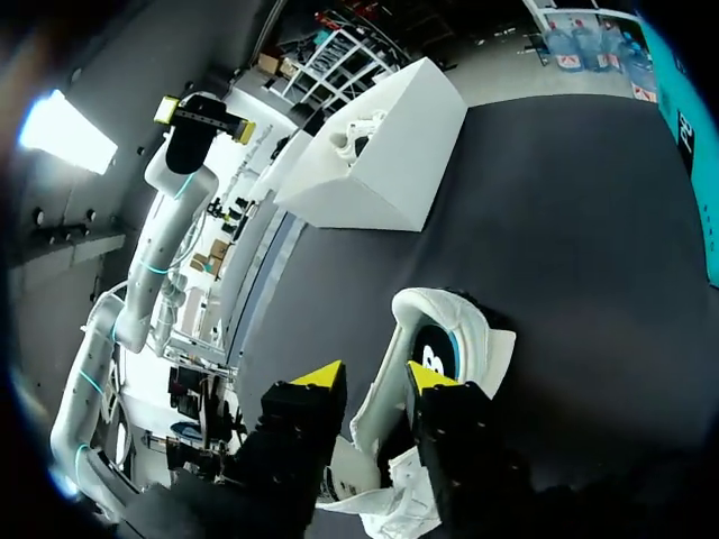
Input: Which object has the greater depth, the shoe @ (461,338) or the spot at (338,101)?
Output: The spot at (338,101).
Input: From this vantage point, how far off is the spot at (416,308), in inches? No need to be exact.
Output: 7 in.
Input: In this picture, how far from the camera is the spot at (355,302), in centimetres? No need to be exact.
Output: 38 cm.
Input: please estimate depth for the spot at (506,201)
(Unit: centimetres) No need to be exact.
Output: 25 cm.
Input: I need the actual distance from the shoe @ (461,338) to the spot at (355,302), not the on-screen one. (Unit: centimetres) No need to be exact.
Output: 25 cm.
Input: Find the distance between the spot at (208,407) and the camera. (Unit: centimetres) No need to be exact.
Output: 132 cm.
